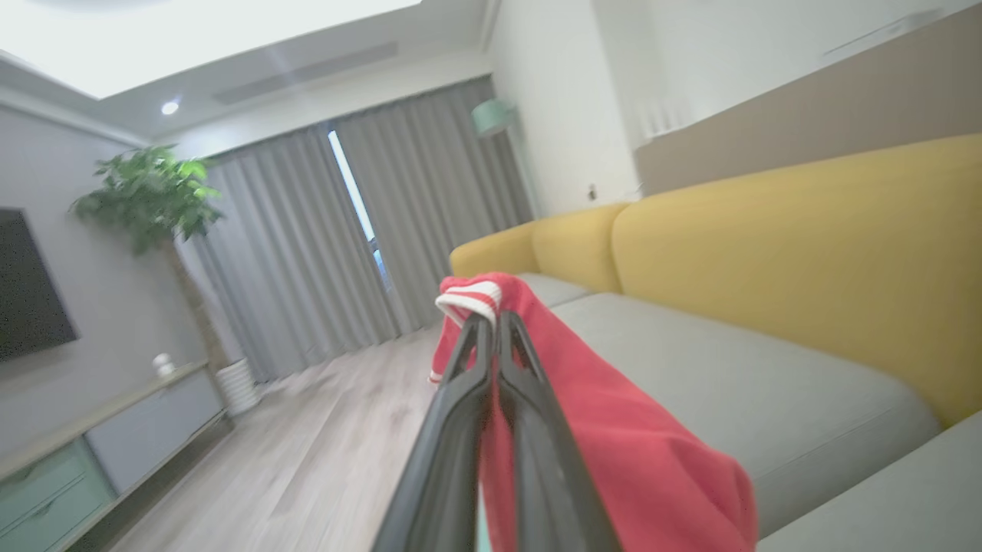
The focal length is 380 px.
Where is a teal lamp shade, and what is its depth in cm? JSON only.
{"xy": [492, 113], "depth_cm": 293.6}
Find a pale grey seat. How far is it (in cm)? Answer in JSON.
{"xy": [813, 418], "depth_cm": 55.4}
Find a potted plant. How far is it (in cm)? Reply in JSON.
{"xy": [148, 204], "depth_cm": 235.2}
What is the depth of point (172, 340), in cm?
260.5
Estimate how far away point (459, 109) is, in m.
3.488
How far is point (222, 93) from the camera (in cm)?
284.4
